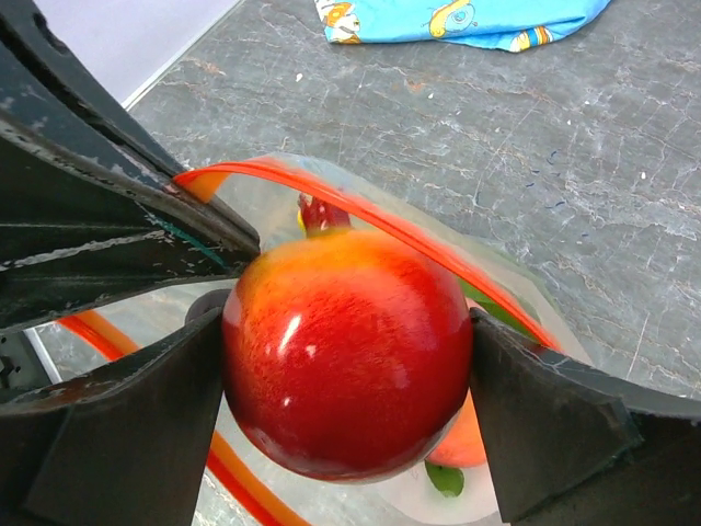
Need depth of the blue cloth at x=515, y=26 from the camera. Reply in plain English.
Answer: It's roughly 38.3 cm from the lens.
Tell me the sideways offset of the blue cloth relative to the end effector. Reply in plain English.
Answer: For the blue cloth: 15.2 cm to the right.
